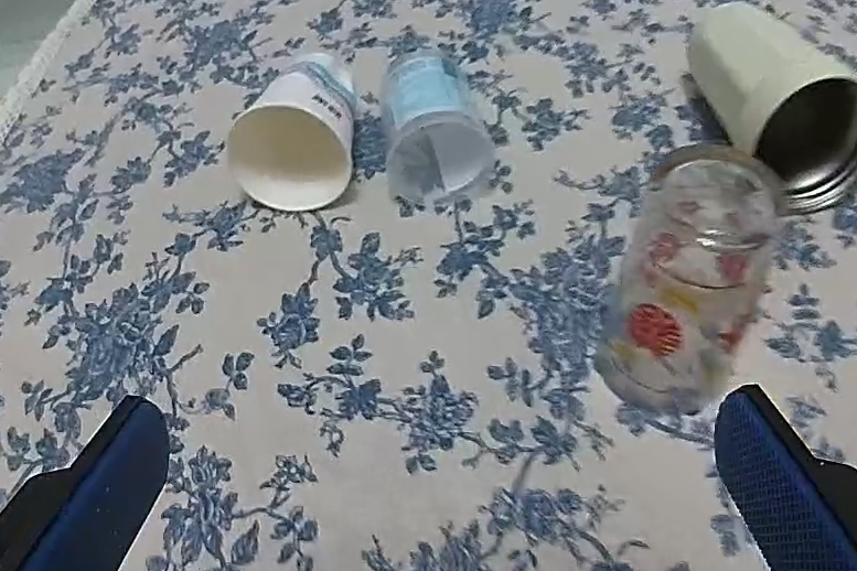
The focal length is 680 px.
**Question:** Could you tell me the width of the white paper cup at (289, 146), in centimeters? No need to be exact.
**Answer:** 7

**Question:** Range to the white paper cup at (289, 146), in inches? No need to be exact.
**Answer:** 14

